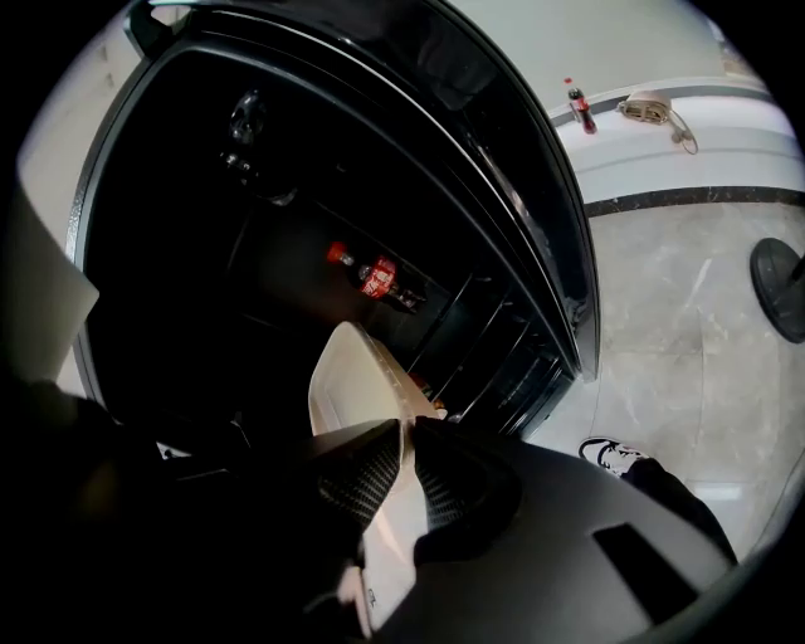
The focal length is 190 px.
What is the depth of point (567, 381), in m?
0.607
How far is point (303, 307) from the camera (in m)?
0.436
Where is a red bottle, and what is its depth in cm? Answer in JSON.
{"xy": [375, 278], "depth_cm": 25.2}
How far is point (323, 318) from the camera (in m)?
0.463
